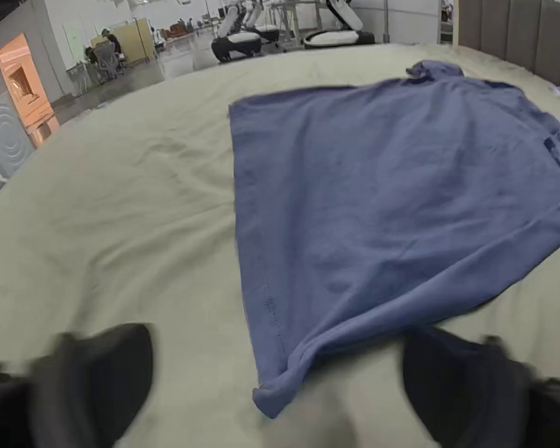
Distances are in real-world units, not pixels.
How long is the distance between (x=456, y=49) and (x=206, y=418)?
149.6 cm

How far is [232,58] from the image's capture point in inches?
129.35

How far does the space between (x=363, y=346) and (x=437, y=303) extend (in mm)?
58

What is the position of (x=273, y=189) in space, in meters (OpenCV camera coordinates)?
(-0.007, -0.037, 0.279)

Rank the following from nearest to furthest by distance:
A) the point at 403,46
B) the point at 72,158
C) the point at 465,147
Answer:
the point at 465,147 → the point at 72,158 → the point at 403,46

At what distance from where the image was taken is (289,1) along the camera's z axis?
2831 mm

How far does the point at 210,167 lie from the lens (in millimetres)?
342

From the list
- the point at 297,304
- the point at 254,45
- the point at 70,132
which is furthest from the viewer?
the point at 254,45

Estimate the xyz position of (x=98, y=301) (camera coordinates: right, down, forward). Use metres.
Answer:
(-0.178, 0.080, 0.214)

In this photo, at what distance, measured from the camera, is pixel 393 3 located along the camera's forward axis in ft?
7.705

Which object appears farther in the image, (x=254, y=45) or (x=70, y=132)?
(x=254, y=45)

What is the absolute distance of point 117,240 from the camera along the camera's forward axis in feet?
0.884

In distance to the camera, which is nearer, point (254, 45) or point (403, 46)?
point (403, 46)

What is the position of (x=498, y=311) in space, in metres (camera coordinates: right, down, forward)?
(0.148, 0.062, 0.133)

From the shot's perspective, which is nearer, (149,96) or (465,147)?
(465,147)

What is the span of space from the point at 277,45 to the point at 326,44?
214.7 centimetres

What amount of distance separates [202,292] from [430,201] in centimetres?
22.4

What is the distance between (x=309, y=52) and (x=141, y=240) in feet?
3.130

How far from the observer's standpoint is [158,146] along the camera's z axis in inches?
16.80

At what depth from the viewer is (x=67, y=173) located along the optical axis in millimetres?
437

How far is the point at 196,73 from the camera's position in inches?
34.62

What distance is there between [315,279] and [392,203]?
4.10 inches

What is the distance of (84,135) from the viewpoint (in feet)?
2.002
